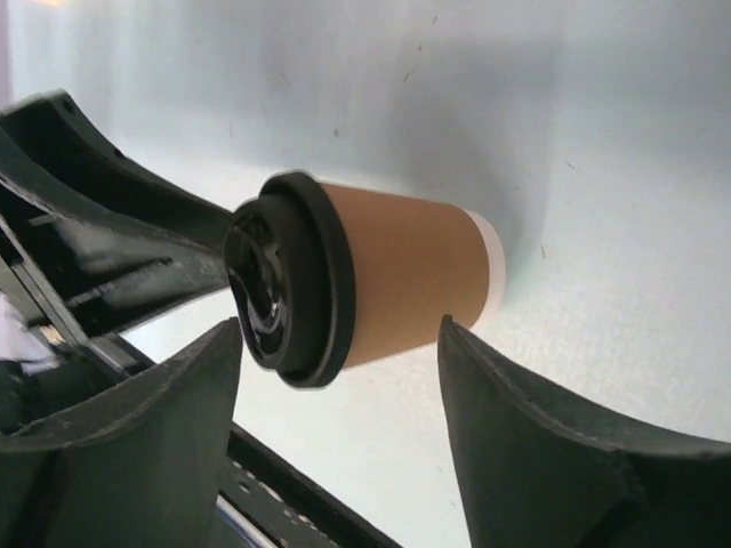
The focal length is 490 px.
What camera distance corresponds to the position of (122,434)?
0.223ft

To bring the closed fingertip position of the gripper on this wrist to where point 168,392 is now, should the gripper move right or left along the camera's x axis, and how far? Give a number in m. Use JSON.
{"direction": "left", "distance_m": 0.027}

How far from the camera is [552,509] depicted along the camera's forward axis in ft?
0.23

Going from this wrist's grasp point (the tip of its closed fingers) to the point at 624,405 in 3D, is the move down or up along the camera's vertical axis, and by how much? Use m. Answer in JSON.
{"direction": "down", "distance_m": 0.043}

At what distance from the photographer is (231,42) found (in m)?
0.35

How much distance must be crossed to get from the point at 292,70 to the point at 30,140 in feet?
0.54

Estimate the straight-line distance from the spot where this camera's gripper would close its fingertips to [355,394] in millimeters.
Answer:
188

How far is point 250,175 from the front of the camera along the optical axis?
1.177 ft

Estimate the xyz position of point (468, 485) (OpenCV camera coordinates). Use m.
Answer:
(0.024, 0.049, 0.115)

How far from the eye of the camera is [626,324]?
0.729ft

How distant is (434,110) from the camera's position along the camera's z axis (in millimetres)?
264

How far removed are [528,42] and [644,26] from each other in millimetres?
47

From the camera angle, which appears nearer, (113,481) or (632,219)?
(113,481)

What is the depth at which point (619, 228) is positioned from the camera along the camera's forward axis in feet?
0.72

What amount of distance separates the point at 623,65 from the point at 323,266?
0.15 m

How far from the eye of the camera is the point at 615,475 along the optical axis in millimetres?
55

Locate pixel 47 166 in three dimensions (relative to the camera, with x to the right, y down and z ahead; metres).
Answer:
(-0.151, -0.051, 0.226)

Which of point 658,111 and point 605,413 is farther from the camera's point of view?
point 658,111

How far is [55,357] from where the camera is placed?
0.59 m

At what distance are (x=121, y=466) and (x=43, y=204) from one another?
0.17 metres

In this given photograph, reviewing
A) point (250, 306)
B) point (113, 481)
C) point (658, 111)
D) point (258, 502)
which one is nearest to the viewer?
point (113, 481)

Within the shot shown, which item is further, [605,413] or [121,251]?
[121,251]

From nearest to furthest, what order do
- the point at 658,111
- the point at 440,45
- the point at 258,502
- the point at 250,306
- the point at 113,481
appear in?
the point at 113,481 < the point at 250,306 < the point at 658,111 < the point at 440,45 < the point at 258,502

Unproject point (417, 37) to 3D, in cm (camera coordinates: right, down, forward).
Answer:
(2.7, -12.7, 26.3)

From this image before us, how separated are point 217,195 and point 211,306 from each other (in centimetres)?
9.4

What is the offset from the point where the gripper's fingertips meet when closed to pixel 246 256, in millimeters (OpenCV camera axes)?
(-36, -24, 34)

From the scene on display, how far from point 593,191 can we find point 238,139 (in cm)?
24.8
